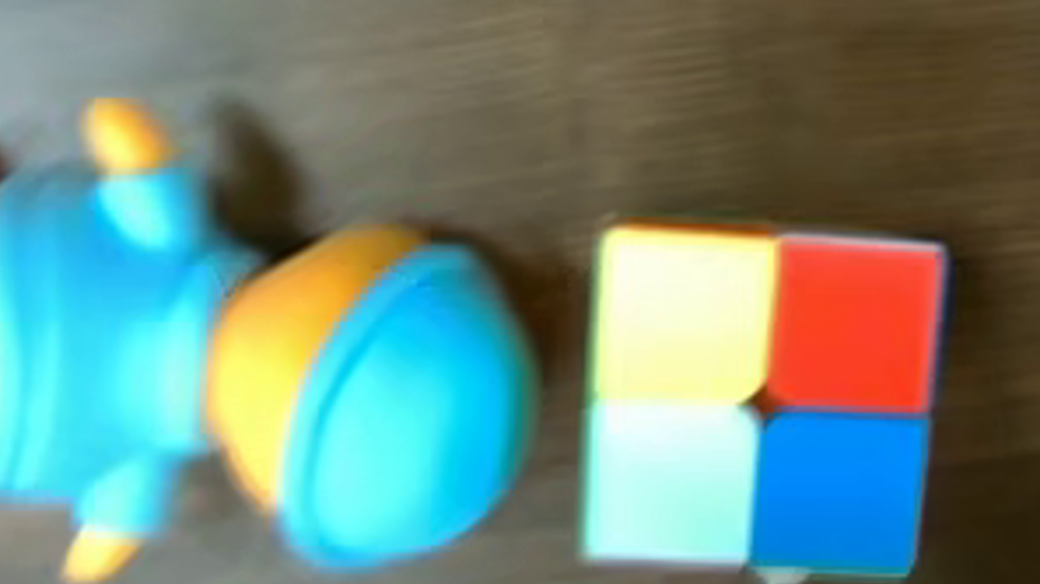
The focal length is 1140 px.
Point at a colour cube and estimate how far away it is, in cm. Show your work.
Pixel: (768, 330)
Edge pixels: (592, 389), (928, 410)
Size in pixels = √((928 − 592)² + (410 − 389)²) = 337 px
Physical size ≈ 4.9 cm
Depth = focal length × physical size ÷ size in pixels = 1140 × 4.9 ÷ 337 = 16.6 cm
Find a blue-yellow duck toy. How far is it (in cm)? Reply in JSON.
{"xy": [82, 344], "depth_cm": 16.8}
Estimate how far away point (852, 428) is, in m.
0.165
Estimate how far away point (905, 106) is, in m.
0.211
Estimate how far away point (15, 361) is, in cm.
16.3
